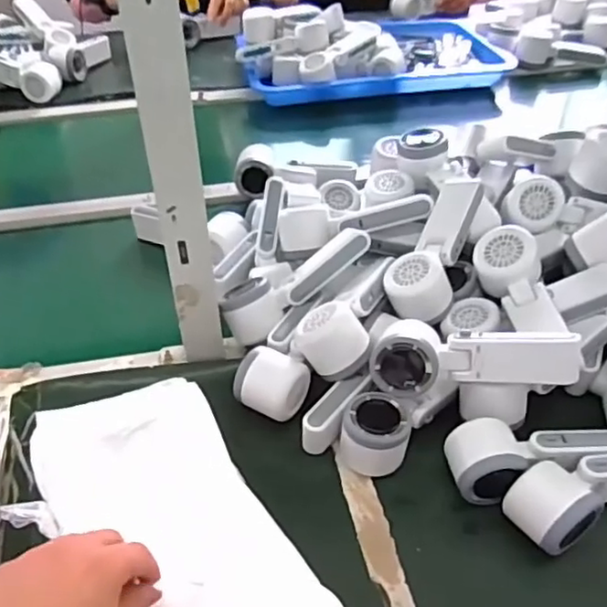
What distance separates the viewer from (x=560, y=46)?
1.281 meters

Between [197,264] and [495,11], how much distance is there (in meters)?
1.189

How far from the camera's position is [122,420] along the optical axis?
51.3 cm

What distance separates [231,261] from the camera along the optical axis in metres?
0.741

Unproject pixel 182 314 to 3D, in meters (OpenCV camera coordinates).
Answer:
(-0.117, 0.015, 0.599)

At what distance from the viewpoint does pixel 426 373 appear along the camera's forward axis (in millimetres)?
537

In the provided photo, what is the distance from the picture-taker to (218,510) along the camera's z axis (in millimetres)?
473

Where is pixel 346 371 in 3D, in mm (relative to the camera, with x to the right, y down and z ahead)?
(39, 67, 572)

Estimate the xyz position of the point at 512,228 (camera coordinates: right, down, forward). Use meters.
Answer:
(0.200, -0.065, 0.633)

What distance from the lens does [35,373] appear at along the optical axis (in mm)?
639

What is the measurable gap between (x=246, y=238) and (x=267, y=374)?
0.253m

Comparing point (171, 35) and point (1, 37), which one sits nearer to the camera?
point (171, 35)

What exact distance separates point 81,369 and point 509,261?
0.441 metres

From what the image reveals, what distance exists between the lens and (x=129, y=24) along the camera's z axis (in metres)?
0.444

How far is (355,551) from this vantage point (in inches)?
19.01

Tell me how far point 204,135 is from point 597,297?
4.281ft

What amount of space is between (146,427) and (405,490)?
0.751ft

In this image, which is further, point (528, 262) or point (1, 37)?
point (1, 37)

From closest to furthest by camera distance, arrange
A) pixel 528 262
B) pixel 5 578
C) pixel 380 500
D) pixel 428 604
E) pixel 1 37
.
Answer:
pixel 5 578 < pixel 428 604 < pixel 380 500 < pixel 528 262 < pixel 1 37

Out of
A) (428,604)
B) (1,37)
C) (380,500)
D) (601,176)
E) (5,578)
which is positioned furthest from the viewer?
(1,37)

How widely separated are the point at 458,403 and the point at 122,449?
308 mm

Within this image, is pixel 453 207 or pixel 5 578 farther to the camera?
pixel 453 207

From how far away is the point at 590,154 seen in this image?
72.1 centimetres
